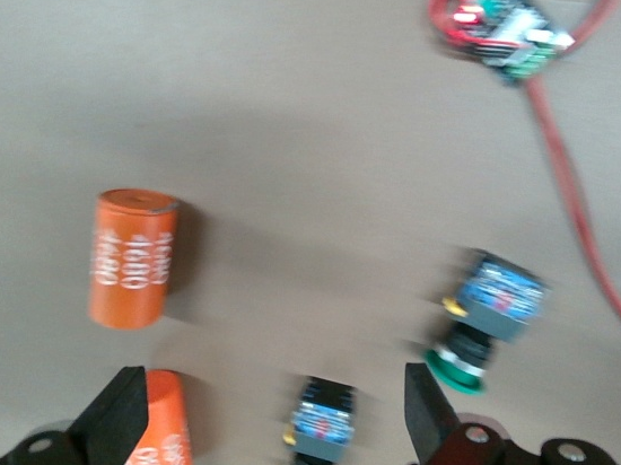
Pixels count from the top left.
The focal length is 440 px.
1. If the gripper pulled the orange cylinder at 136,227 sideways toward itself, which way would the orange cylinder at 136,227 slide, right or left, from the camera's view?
right
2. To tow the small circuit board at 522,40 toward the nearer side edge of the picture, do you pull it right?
yes
